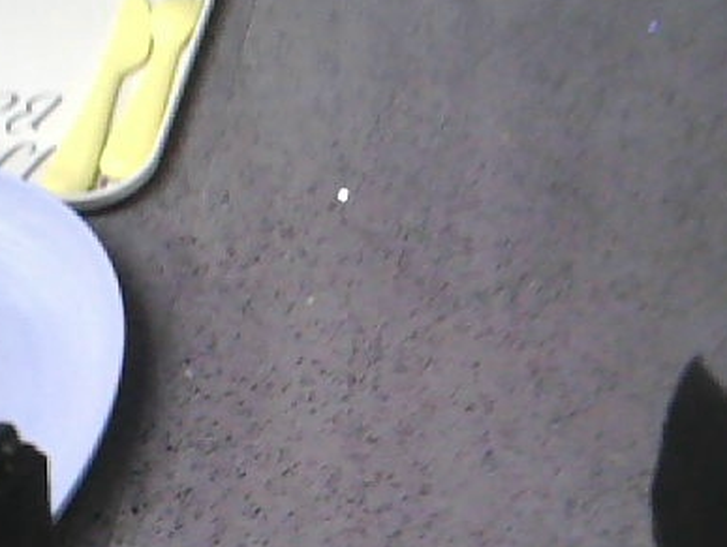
Judging by eye, the surface at x=207, y=455 is 33 centimetres from the camera.
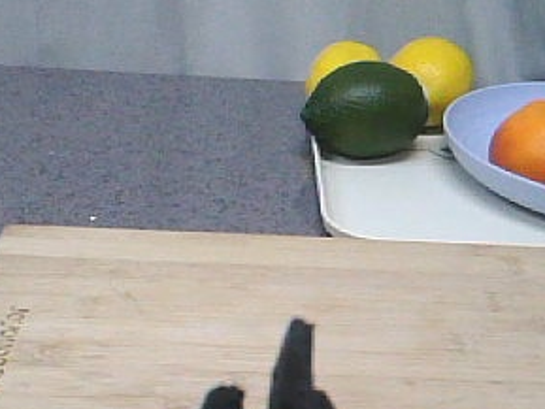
Judging by eye, the surface at x=146, y=159 is 64 centimetres from the camera.
